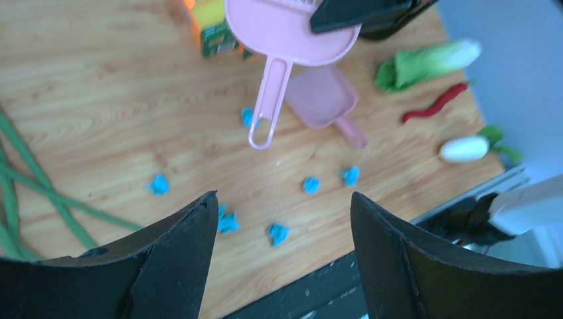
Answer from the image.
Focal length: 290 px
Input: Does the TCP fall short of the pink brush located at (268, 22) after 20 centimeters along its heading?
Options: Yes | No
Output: No
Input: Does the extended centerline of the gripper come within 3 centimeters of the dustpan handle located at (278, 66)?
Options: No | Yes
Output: Yes
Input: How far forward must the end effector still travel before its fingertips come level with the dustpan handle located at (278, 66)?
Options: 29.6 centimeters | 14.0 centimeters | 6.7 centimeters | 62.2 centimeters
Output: 14.0 centimeters
